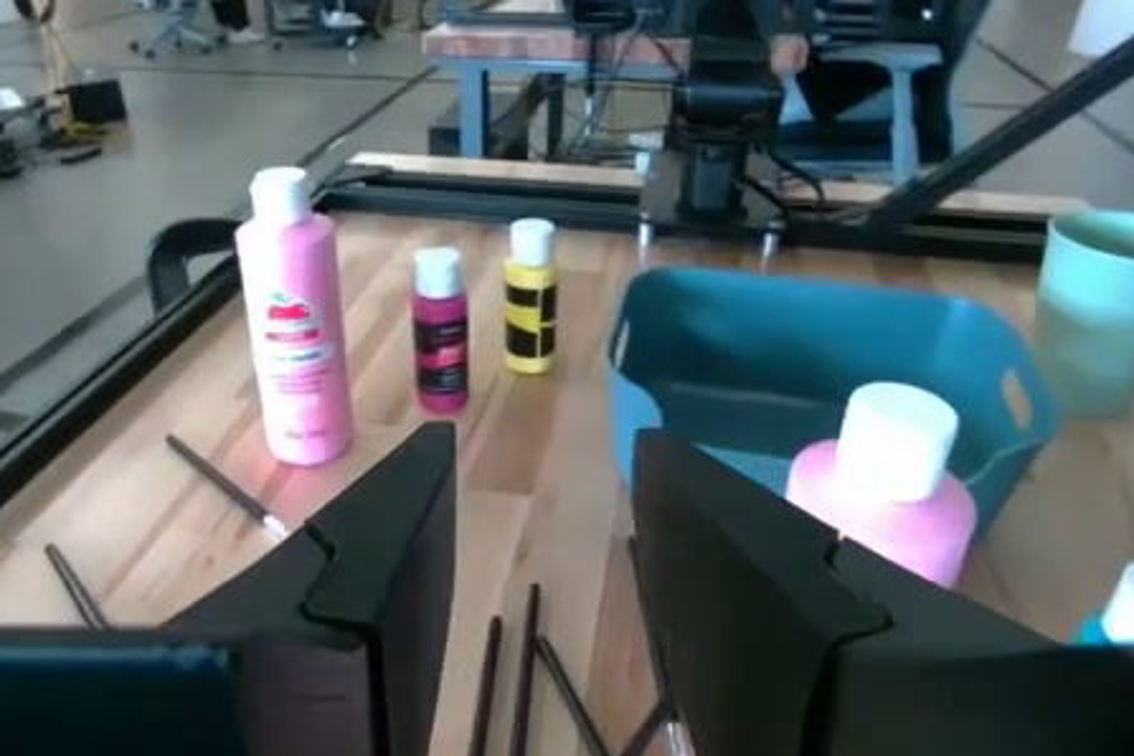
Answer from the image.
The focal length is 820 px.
What's the actual width across the pink bottle at (282, 239)? Report lengths in millimeters. Tell me briefly. roughly 47 mm
What size is the pink bottle at (282, 239) along its longest edge? Report lengths in millimeters. Tell me briefly. Approximately 165 mm.
Let me know the depth of the small magenta bottle at (442, 298). Report lengths in millimeters. Tell me briefly. The small magenta bottle at (442, 298) sits about 473 mm away.
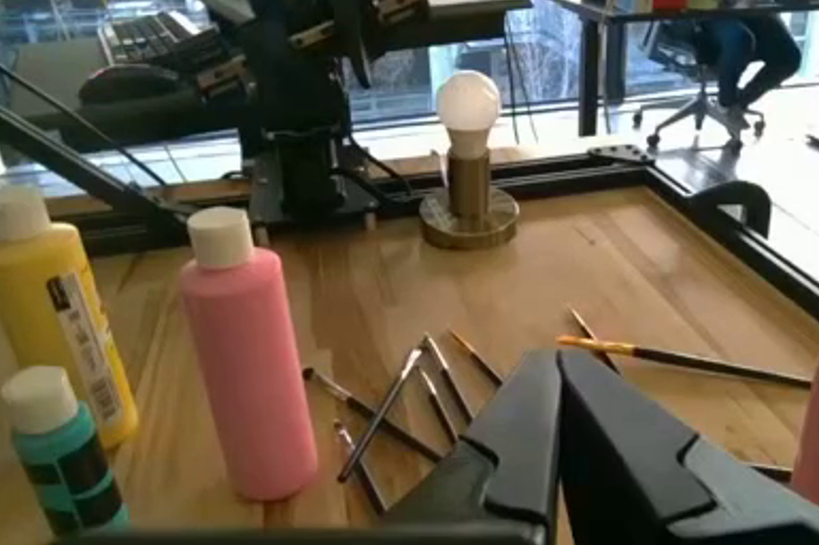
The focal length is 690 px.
What's the actual width across the tall pink bottle at (235, 296)? Report lengths in millimeters. Tell me briefly. roughly 44 mm
Let me know the depth of the tall pink bottle at (235, 296). Report lengths in millimeters. Tell me briefly. The tall pink bottle at (235, 296) sits about 320 mm away.
